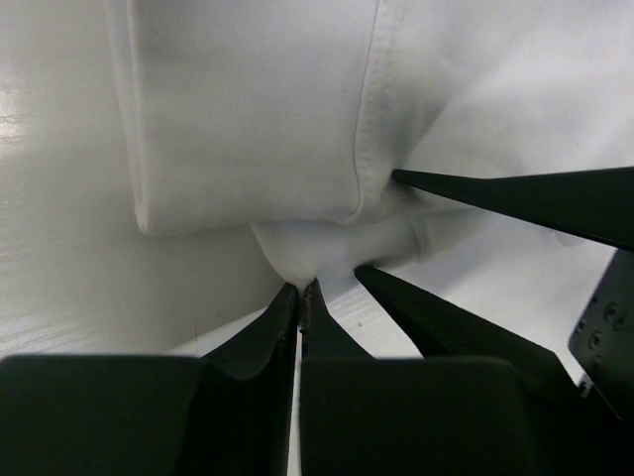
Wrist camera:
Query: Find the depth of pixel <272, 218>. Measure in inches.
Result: It's roughly 5.1 in from the lens.
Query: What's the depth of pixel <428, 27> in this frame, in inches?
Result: It's about 5.2 in away.
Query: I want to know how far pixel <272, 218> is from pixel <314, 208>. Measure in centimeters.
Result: approx 1.5 cm
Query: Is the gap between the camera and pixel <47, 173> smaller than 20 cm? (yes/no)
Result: Yes.
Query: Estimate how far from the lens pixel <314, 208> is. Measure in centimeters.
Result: I'd say 13.4 cm.
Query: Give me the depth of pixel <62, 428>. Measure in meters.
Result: Around 0.030 m.
